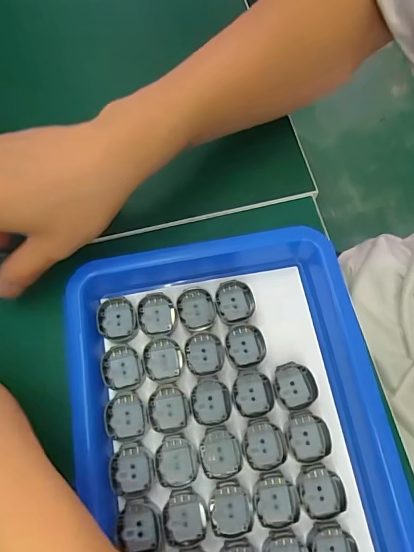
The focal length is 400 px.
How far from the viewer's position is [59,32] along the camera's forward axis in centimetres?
47.1

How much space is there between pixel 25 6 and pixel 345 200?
3.247 ft

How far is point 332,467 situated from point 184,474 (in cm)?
8.6

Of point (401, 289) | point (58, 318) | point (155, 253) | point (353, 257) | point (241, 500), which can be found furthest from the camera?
point (353, 257)

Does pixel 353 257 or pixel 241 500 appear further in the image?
pixel 353 257

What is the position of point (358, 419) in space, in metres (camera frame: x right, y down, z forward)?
(0.097, 0.092, 0.259)

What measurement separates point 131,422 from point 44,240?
0.388ft

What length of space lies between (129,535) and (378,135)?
1293 mm

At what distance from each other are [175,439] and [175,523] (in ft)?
0.143

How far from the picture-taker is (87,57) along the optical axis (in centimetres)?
50.9

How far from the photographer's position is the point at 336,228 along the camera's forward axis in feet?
3.535

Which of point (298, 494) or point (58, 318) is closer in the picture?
point (298, 494)

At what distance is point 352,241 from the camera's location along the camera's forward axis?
1.077 m

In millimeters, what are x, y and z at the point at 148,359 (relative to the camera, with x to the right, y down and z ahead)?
(-37, 53, 256)

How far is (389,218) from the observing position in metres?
1.091

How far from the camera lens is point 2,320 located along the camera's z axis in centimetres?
27.6

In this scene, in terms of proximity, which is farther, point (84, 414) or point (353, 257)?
point (353, 257)

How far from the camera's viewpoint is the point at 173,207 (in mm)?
320

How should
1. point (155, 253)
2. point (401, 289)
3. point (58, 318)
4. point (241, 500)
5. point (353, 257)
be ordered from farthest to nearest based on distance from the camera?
point (353, 257), point (401, 289), point (58, 318), point (155, 253), point (241, 500)

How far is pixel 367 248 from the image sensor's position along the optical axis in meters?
0.434

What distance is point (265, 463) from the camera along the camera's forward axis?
235 millimetres

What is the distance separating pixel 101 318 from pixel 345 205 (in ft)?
3.593

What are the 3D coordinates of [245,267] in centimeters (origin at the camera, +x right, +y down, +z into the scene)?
(2.7, -0.6, 28.3)
